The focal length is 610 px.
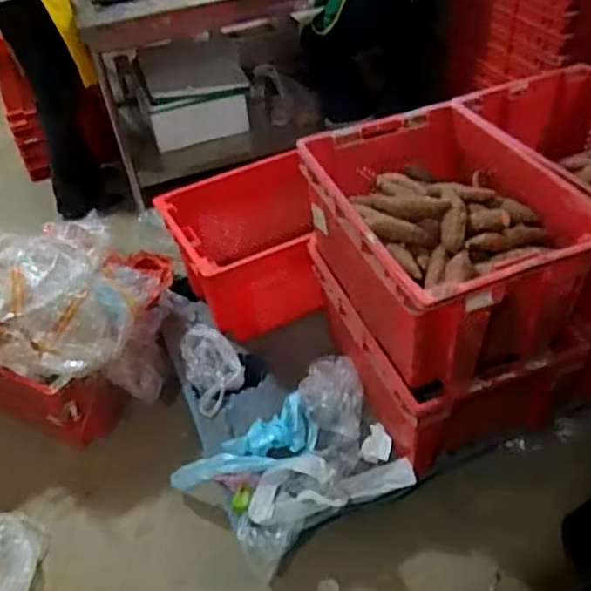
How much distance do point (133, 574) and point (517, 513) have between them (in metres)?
0.908

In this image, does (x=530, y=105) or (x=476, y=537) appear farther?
(x=530, y=105)

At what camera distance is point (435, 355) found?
3.759ft

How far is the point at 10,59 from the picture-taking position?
7.544ft

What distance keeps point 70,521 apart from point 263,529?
1.817ft

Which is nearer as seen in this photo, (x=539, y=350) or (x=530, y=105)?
(x=539, y=350)

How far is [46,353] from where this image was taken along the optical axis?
59.58 inches

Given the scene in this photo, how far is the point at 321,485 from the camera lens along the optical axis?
135.7 cm

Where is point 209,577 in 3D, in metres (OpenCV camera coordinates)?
(-0.199, 0.654, 1.415)

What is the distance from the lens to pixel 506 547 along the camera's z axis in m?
1.374

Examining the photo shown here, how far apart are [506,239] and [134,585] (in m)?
1.143

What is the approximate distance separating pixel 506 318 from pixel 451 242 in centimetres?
19.4

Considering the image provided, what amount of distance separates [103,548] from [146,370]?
44.2 cm

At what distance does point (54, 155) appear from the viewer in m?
2.498

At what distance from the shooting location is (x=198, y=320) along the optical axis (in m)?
1.882

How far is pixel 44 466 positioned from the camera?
1.705 metres

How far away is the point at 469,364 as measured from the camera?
120.5cm

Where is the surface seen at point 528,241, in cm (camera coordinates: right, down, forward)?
(47.3, -10.9, 123.9)

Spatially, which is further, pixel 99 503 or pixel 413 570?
pixel 99 503

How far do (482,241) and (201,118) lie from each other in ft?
5.148

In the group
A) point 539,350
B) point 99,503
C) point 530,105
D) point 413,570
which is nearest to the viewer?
point 539,350

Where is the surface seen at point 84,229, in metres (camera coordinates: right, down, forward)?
(-0.583, -0.182, 1.683)

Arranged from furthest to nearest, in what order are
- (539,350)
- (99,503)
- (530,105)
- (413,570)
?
(99,503) → (530,105) → (413,570) → (539,350)
